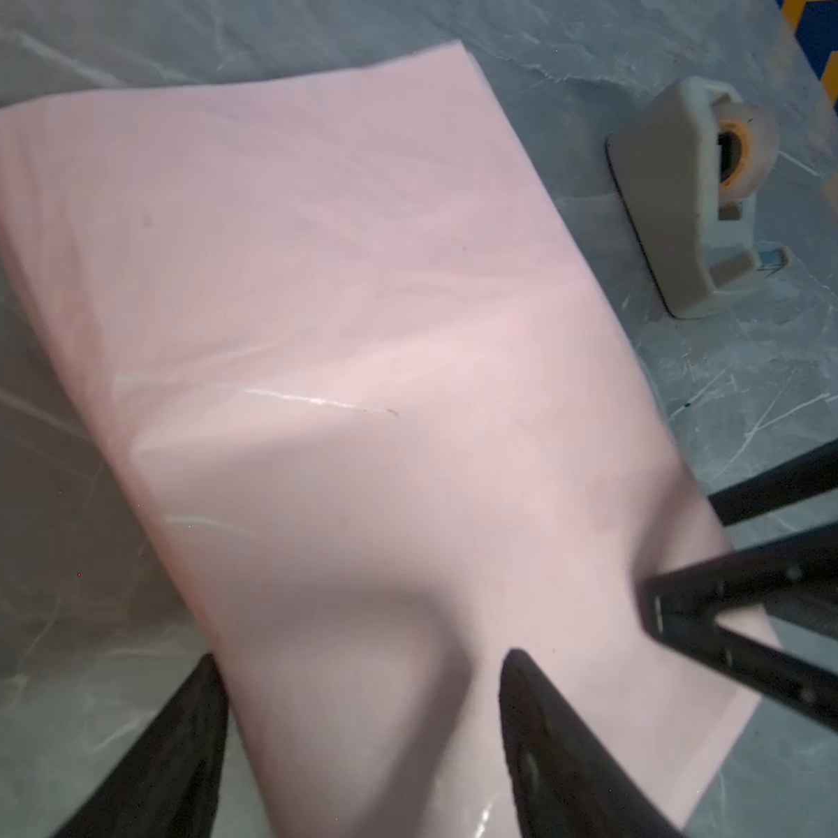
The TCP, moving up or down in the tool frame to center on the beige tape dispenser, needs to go 3 in up.
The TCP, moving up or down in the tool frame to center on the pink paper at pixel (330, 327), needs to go 2 in up.
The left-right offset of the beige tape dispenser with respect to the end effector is 7 in to the right.
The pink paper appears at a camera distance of 4 in.
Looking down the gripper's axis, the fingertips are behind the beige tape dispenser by 9 in.
